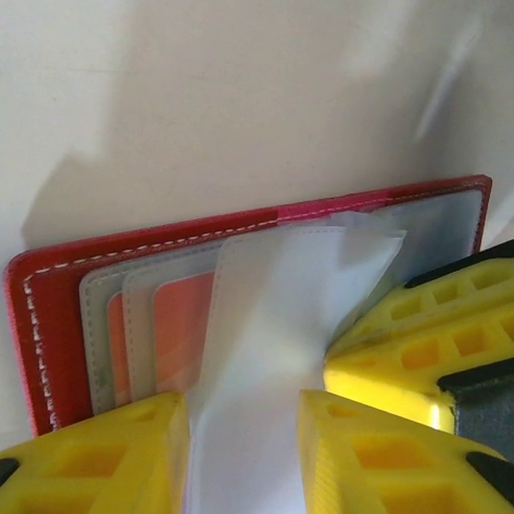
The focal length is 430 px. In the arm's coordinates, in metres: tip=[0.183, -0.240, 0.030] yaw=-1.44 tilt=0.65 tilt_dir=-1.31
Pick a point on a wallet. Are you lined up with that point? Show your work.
Wallet: at (79, 293)
Going straight down, the gripper lands at: (209, 382)
Offset right in the image ≈ -0.026 m
Offset up in the image ≈ 0.032 m
Image right, in the arm's axes = (cos(yaw), sin(yaw)) = (cos(-1.44), sin(-1.44)) = (0.130, -0.991)
Image up, in the arm's axes = (-sin(yaw), cos(yaw)) = (0.991, 0.130)
Move = offset right * image right + offset up * image up = -0.026 * (0.130, -0.991) + 0.032 * (0.991, 0.130) = (0.028, 0.030) m
New position = tip + move = (0.183, -0.240) + (0.028, 0.030) = (0.211, -0.210) m
Distance to move = sqrt(0.028^2 + 0.030^2) = 0.041 m
Lined up (within 0.02 m)? 0.041 >= 0.02, so no
